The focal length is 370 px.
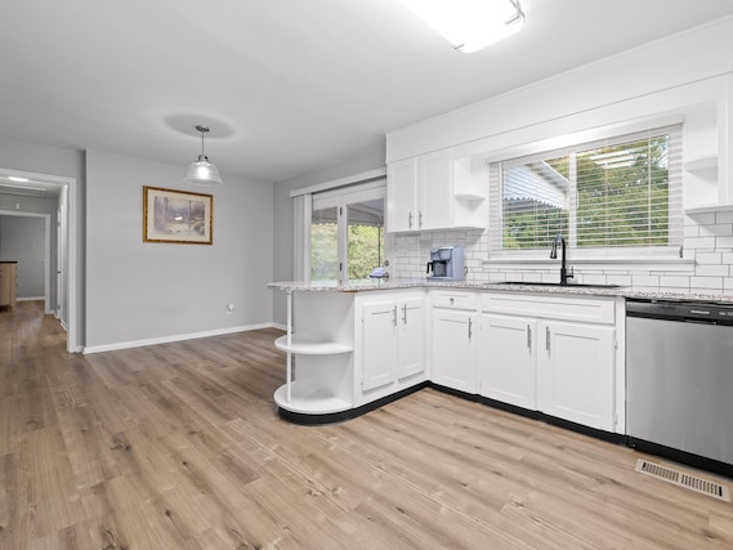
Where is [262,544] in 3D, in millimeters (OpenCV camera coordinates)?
(-407, 1051, 1446)

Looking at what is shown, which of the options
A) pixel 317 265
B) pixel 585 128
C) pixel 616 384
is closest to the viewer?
pixel 616 384

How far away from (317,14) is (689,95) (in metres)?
2.28

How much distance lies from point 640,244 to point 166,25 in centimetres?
347

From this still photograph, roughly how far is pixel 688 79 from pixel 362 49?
2022 millimetres

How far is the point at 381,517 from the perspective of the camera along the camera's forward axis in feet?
5.28

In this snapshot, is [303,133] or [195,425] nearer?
[195,425]

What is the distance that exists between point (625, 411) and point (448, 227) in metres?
1.90

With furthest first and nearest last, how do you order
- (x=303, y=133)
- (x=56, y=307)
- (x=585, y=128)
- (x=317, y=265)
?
1. (x=56, y=307)
2. (x=317, y=265)
3. (x=303, y=133)
4. (x=585, y=128)

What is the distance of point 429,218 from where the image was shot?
3.55 meters

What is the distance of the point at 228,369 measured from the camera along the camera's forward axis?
3867 millimetres

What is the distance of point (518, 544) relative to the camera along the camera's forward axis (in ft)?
4.73

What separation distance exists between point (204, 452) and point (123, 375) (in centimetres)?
209

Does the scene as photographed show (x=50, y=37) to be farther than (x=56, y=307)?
No

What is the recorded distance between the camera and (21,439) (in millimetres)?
2297

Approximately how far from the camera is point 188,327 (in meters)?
5.40

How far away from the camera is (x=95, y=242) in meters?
4.59

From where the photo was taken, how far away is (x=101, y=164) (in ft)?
15.1

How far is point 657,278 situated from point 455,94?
206 centimetres

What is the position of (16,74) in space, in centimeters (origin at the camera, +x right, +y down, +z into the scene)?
(-262, -150, 277)

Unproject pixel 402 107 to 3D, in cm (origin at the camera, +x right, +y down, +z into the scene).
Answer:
(33, -153, 338)

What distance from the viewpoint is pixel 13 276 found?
838cm

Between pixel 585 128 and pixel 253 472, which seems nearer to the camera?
pixel 253 472
